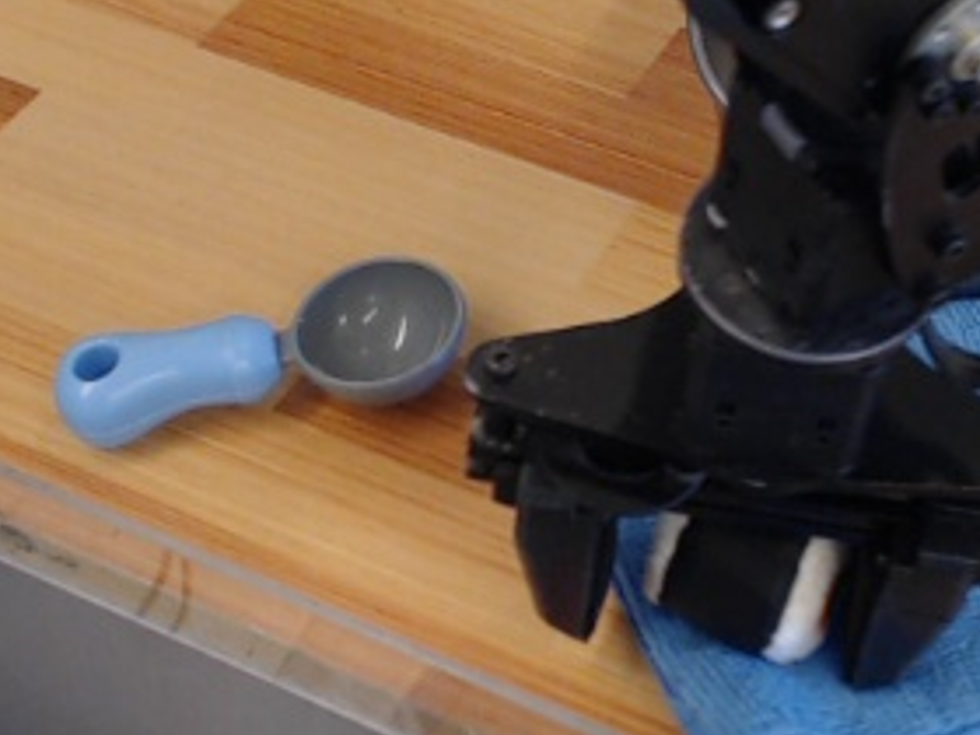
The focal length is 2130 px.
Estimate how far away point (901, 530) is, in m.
0.366
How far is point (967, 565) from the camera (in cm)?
35.8
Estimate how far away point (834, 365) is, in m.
0.310
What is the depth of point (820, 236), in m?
0.292
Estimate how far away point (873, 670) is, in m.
0.391
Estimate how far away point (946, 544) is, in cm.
35.9
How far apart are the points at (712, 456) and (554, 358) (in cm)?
3.2
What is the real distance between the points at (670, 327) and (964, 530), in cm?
6.1
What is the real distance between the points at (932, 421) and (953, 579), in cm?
2.8
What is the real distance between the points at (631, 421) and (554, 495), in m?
0.020
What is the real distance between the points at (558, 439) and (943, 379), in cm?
6.6
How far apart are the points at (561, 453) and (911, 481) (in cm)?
6.0
